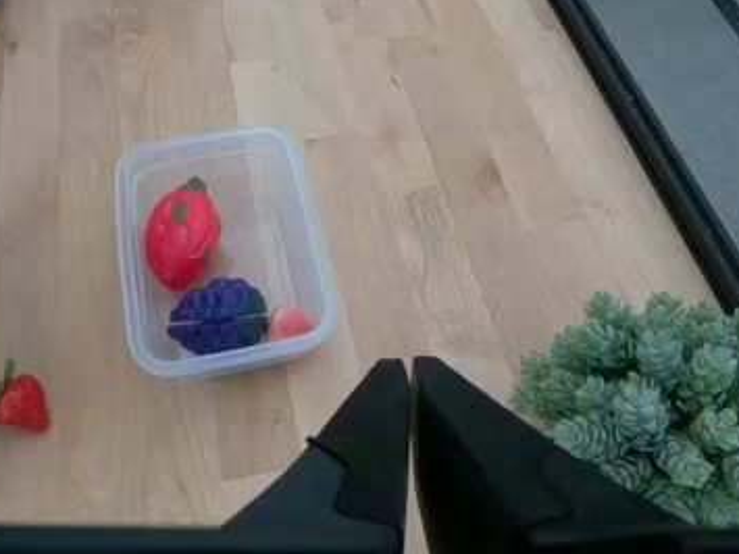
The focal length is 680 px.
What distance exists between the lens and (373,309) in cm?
45.4

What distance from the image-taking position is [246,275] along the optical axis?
459 mm

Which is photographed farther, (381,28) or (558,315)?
(381,28)

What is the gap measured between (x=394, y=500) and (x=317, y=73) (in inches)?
21.22

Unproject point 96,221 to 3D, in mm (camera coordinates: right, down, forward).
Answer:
(-197, -40, 477)

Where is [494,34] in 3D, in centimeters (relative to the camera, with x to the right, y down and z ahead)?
(11.0, -21.5, 60.1)

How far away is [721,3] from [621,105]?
1.798 metres

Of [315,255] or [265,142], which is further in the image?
[265,142]

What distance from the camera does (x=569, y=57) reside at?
0.590 m

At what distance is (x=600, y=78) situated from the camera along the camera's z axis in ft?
1.868

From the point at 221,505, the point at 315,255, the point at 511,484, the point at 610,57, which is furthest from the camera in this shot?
the point at 610,57

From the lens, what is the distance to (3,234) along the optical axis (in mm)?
467

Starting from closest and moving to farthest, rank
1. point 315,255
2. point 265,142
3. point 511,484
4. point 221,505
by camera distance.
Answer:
1. point 511,484
2. point 221,505
3. point 315,255
4. point 265,142

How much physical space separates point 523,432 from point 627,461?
0.817ft

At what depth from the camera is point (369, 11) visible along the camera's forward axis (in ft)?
2.001

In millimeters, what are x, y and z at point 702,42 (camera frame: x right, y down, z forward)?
(925, -653, 1902)

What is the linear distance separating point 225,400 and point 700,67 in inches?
73.01

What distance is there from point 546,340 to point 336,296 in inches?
5.59

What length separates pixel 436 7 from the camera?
61.6 centimetres

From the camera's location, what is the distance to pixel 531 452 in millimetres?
72

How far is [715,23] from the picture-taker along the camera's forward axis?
1948 mm

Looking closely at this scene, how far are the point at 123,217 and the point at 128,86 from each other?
18.1 cm

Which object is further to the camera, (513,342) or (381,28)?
(381,28)
